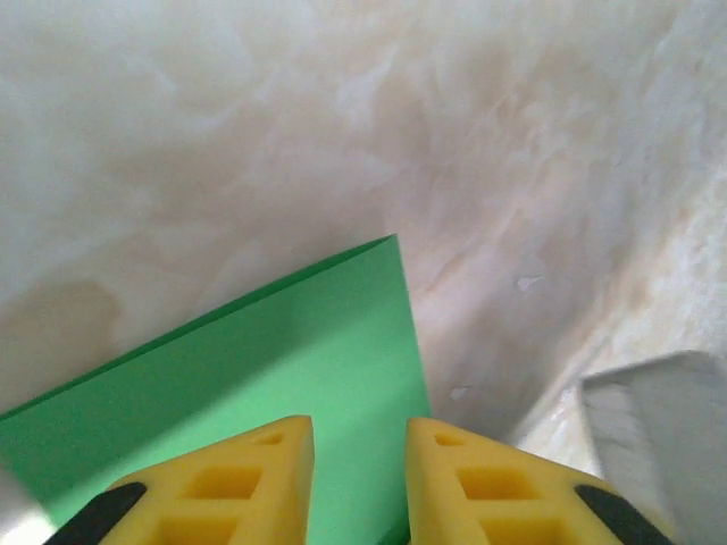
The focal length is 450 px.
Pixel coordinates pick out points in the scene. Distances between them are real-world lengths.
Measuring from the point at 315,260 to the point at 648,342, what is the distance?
248mm

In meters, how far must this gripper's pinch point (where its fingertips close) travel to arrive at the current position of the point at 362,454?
0.051

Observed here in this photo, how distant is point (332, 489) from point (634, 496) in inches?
3.31

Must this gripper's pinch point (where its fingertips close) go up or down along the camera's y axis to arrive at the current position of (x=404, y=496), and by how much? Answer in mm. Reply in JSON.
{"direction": "down", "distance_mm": 42}

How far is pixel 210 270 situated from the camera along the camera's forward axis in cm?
10.2

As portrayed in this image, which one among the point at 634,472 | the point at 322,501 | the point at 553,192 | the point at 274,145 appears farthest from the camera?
the point at 553,192

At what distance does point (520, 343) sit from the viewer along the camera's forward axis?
0.185 metres

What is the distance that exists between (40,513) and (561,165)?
19.9cm

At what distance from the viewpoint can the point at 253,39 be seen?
0.100 metres

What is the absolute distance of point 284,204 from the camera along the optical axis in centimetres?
11.1

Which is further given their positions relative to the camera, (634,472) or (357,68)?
(357,68)

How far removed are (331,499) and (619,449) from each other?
85 mm

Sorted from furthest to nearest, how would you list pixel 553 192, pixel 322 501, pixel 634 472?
pixel 553 192 → pixel 322 501 → pixel 634 472

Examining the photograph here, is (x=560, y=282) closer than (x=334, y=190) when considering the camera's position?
No

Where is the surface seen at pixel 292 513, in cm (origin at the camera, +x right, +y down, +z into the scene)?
(-1.0, 3.8, 7.1)

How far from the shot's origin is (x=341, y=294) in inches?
4.93

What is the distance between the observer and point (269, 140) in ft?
0.347

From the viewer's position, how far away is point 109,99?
0.085 metres

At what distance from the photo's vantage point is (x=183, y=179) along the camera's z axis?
95 mm

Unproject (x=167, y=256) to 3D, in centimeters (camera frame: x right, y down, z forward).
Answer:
(-4.1, -0.4, 9.6)

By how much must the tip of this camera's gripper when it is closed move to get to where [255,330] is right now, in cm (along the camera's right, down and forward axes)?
(-2.6, -2.1, 1.7)

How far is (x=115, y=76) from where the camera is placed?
0.279ft

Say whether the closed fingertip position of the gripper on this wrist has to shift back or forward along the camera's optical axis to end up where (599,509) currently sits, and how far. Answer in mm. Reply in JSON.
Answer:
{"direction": "back", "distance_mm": 35}

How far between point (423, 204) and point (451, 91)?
0.121ft

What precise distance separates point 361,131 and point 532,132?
0.266 feet

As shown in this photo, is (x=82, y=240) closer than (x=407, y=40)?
Yes

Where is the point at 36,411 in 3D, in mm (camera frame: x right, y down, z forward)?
(-62, 26, 85)
